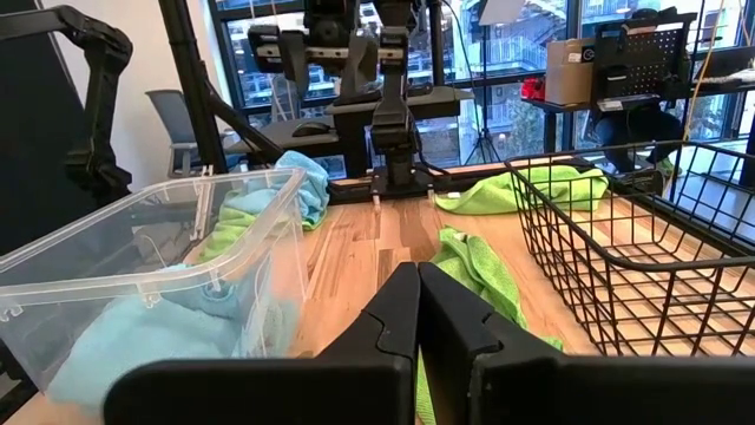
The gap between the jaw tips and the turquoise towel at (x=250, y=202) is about 350 mm.
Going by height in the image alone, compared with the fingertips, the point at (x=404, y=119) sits higher.
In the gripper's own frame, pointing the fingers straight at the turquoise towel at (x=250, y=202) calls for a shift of 159 mm to the left and 82 mm down.
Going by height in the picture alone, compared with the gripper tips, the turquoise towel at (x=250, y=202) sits higher.
